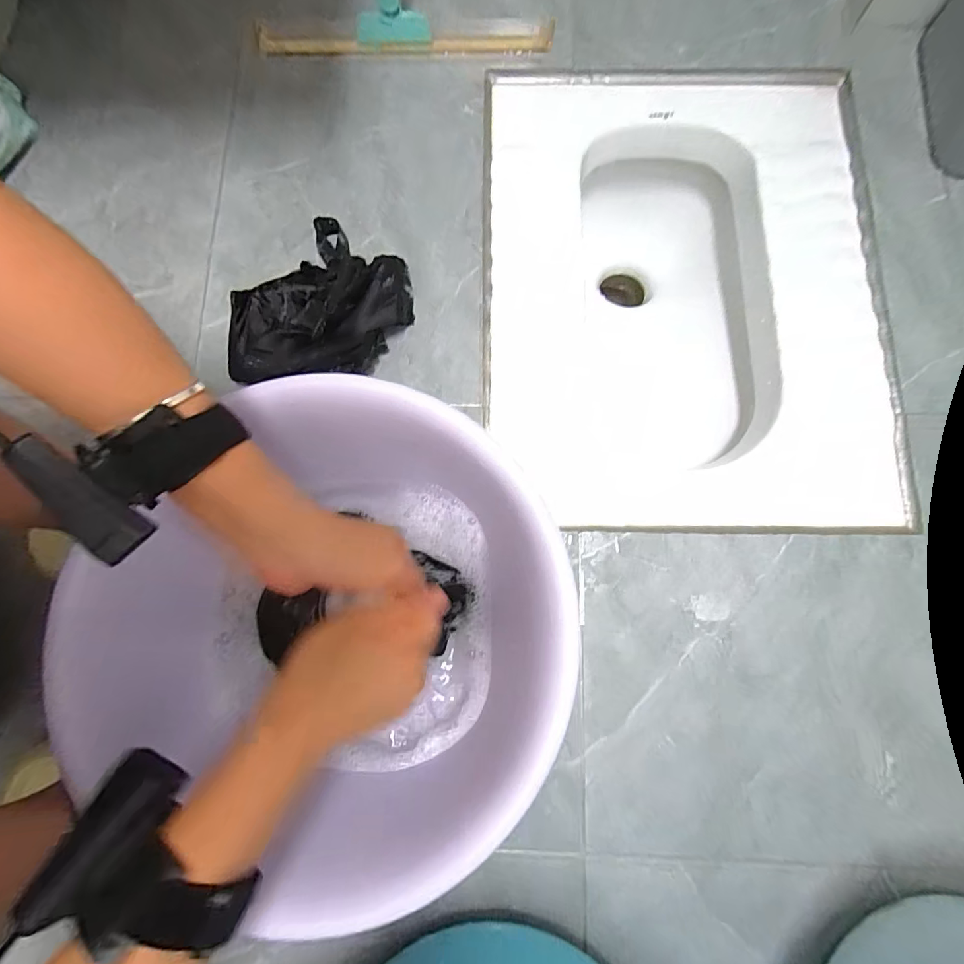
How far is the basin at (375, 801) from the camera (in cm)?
37.7
